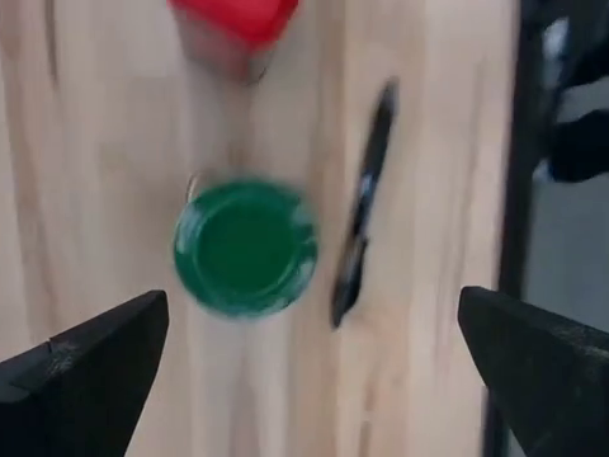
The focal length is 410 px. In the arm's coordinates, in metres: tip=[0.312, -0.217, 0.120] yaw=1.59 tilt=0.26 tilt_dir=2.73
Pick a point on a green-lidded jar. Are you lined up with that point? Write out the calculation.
Green-lidded jar: at (245, 248)
Going straight down, the gripper lands at: (296, 286)
Offset right in the picture ≈ -0.015 m
Offset up in the picture ≈ 0.012 m
Picture right, in the arm's axes = (cos(yaw), sin(yaw)) = (cos(1.59), sin(1.59)) = (-0.019, 1.000)
Picture up, in the arm's axes = (-sin(yaw), cos(yaw)) = (-1.000, -0.019)
Move = offset right × picture right + offset up × picture up = -0.015 × (-0.019, 1.000) + 0.012 × (-1.000, -0.019) = (-0.012, -0.015) m
Target = tip + move = (0.312, -0.217) + (-0.012, -0.015) = (0.300, -0.232) m
Length of the move = √((-0.012)² + (-0.015)²) = 0.019 m
Lined up (within 0.02 m)? 0.019 < 0.02, so yes
